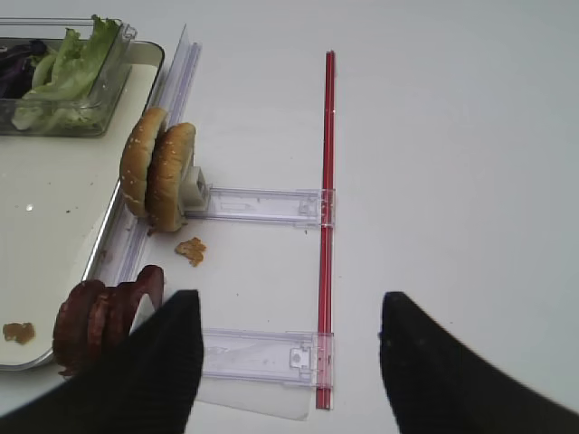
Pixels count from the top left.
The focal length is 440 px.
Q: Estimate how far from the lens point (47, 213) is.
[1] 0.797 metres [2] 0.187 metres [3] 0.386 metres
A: [3]
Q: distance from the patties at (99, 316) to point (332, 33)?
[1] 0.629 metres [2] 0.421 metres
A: [2]
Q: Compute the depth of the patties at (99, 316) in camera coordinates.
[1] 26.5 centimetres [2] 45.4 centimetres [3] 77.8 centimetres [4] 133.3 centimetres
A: [1]
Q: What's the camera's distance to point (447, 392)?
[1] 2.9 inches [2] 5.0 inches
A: [1]
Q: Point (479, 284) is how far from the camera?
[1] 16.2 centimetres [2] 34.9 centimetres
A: [2]
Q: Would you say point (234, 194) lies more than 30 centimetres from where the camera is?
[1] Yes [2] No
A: [1]
